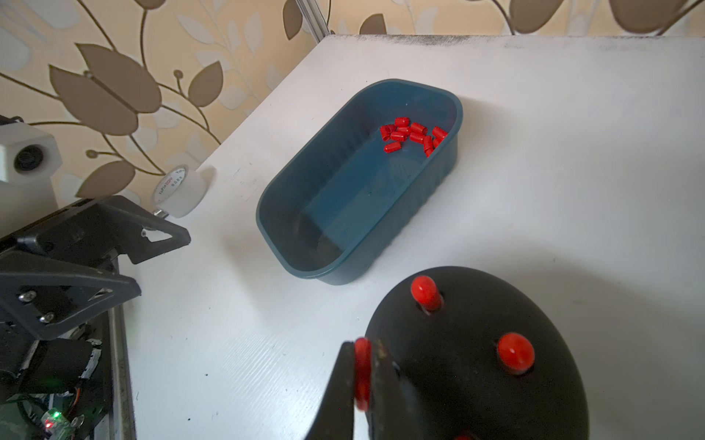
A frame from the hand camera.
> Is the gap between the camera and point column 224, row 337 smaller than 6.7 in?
no
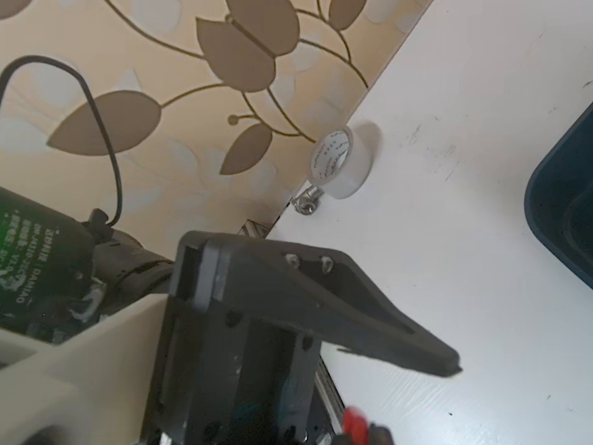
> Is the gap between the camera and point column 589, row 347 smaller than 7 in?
no
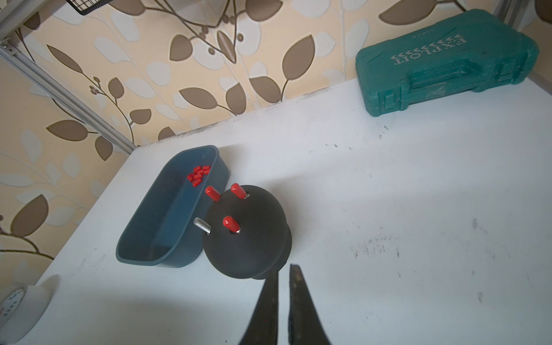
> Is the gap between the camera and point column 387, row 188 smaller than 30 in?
yes
